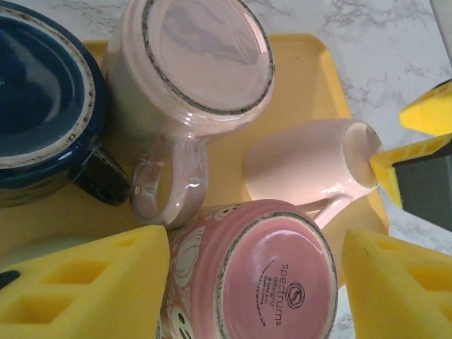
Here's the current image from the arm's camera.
Operator: From the fingertips, how far forward (along the gripper axis) is the dark blue mug at pixel <40, 116>? Round it. Say it as you would aloud.
Robot: Five centimetres
Operator: Along the tool's pointing axis, how far past the tip is the patterned pink mug at pixel <263, 283>? Round it. Say it as you would aloud.
Robot: Three centimetres
Operator: From the wrist camera's point of view, how high or low is the upside-down blush mug at pixel <191, 44> relative to the gripper's aim? Round it. Say it as you would aloud.
Robot: Four centimetres up
